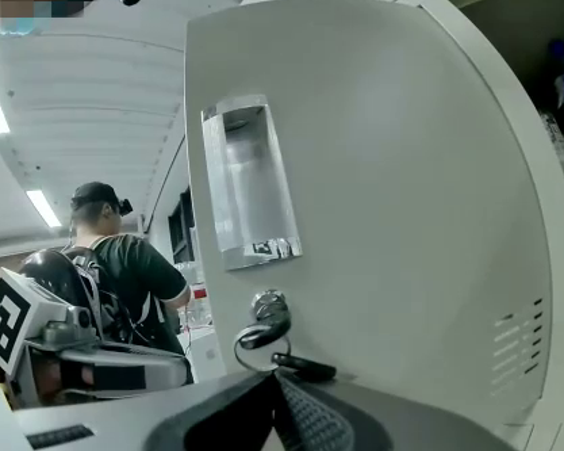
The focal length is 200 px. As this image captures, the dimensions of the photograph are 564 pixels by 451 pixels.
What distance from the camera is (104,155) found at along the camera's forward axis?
213.6 cm

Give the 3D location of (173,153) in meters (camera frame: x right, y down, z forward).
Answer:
(-1.335, -0.944, 2.389)

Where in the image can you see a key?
[267, 310]

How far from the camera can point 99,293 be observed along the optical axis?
1.768 ft

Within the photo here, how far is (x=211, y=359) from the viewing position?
41.69 inches

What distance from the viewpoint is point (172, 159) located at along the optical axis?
8.059 feet

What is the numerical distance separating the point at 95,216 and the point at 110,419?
1.010m

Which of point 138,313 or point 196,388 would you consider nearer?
point 196,388

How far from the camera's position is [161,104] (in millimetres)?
1866

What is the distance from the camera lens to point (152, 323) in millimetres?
648

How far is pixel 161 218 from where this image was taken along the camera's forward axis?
3.696 meters

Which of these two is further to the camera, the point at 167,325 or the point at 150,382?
the point at 167,325

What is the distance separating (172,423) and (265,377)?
54 mm

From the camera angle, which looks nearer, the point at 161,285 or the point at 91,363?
the point at 91,363

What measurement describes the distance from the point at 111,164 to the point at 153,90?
1.379m

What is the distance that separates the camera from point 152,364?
0.115 metres

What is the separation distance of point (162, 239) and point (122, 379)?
408.4 centimetres

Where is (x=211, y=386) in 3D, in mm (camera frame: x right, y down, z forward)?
(-31, 70, 70)
